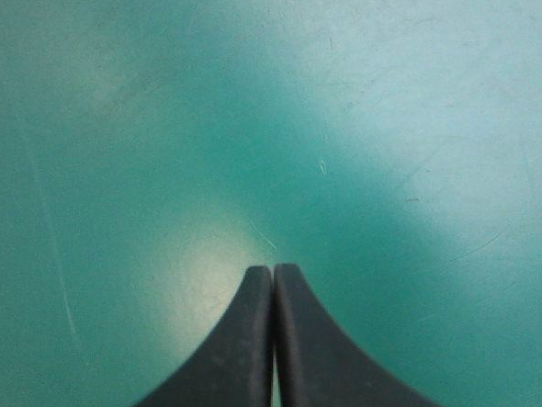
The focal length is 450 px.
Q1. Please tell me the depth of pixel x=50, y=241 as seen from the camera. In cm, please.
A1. Close to 30.9 centimetres.

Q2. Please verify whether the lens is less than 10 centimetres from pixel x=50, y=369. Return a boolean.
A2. False

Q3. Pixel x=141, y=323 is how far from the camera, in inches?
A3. Roughly 11.6 inches.

